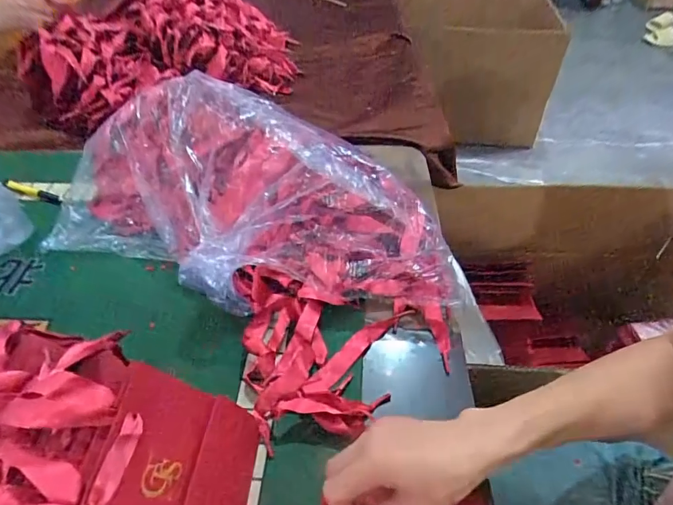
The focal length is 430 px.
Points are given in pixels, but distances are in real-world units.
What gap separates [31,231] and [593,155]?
1.581 metres

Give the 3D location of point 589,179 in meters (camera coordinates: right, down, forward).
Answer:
(0.862, -0.248, 1.417)

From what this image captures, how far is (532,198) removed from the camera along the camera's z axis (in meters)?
0.795

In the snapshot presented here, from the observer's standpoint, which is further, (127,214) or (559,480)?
(127,214)

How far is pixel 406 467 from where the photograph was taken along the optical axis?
0.309 m

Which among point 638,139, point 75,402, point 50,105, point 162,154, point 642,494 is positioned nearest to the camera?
point 75,402

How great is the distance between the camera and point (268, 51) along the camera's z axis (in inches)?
35.84

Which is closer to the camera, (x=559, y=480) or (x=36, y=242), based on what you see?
(x=559, y=480)

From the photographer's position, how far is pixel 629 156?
4.592ft

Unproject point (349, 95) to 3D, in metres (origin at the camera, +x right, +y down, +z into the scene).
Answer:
(0.030, -0.344, 0.938)

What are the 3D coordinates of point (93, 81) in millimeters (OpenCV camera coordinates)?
(-427, -302, 776)

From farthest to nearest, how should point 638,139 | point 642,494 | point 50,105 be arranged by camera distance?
point 638,139 → point 50,105 → point 642,494

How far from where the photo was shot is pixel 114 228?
572 millimetres

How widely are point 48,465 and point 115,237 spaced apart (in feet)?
1.119

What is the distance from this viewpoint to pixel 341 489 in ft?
1.038

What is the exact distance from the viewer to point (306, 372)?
42.1 centimetres

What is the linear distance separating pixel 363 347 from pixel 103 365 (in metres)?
0.242

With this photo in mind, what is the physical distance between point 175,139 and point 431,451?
0.450 m

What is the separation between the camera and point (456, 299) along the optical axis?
0.448 m

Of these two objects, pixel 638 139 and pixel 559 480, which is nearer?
pixel 559 480

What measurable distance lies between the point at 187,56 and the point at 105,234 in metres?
0.459

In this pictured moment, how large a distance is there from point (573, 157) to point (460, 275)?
1032 millimetres

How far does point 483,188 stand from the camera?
0.765m
